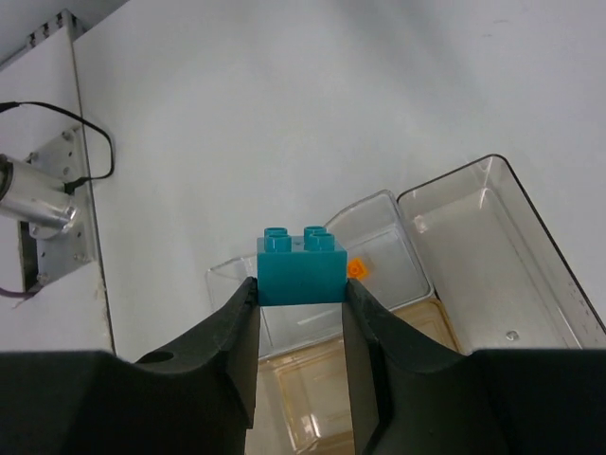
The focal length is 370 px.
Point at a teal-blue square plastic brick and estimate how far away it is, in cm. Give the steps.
Position in the image: (301, 269)
Edges: (258, 267), (346, 265)
Apparent size = √((346 - 258)² + (267 - 265)²) = 88 px
True size ≈ 3.1 cm
Depth = focal length · true size / apparent size = 370 · 3.1 / 88 = 13.0 cm
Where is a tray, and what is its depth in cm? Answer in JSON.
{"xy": [507, 288], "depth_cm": 27.6}
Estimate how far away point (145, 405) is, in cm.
4.6
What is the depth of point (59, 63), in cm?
54.7
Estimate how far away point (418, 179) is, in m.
0.321
